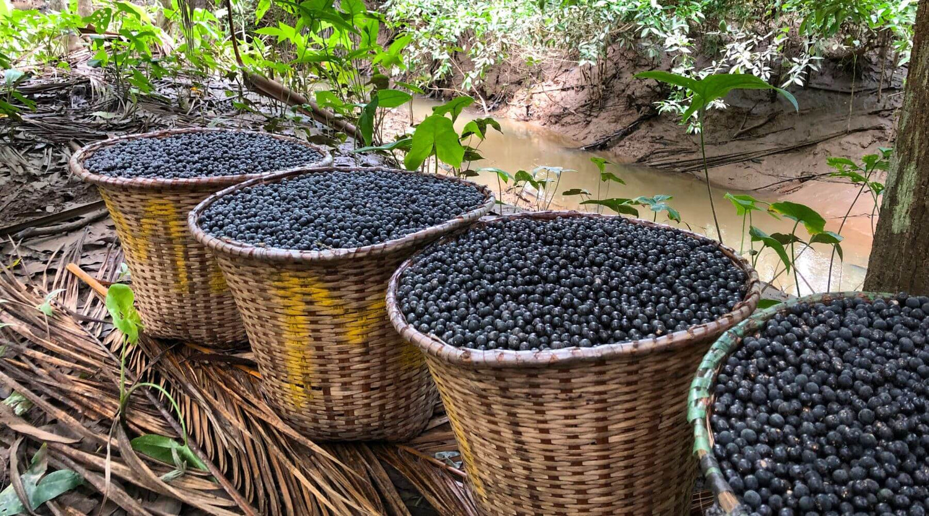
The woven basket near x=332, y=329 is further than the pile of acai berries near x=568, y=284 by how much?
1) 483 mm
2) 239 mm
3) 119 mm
3
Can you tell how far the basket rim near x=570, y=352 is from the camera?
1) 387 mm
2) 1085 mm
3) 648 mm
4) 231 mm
3
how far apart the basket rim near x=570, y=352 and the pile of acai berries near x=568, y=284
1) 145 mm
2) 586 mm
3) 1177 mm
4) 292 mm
1
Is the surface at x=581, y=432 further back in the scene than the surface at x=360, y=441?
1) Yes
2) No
2
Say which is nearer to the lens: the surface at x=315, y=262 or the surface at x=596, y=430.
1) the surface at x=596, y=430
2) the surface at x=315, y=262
1
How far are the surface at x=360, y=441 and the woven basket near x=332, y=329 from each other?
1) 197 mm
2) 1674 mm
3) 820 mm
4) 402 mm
1
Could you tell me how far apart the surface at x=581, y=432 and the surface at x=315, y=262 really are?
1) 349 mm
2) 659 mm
1
